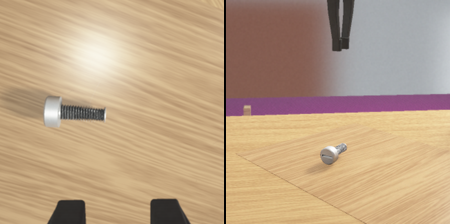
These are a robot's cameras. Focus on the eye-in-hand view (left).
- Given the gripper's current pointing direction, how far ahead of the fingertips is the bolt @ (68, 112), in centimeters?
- 17.1 centimeters.
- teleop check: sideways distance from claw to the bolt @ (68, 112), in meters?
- Left 0.045 meters.
